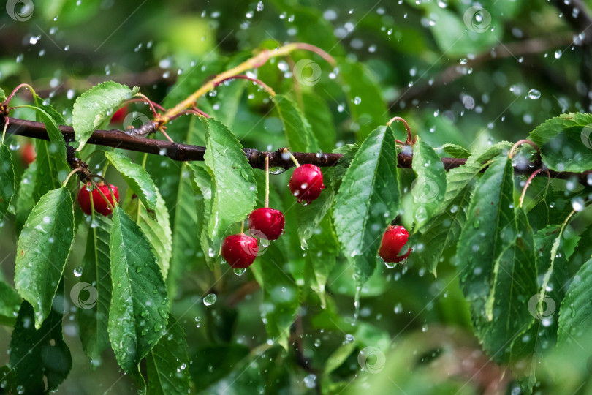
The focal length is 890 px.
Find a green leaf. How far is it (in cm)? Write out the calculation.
Pixel: (498, 260)
Opposite edges: (493, 161), (501, 360)
Size in pixels = √((501 − 493)² + (360 − 161)²) = 199 px
Real size ≈ 10.3 cm
Depth = focal length × real size ÷ size in pixels = 890 × 10.3 ÷ 199 = 46.1 cm
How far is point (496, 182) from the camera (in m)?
0.476
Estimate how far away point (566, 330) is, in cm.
47.8
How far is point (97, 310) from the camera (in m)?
0.547
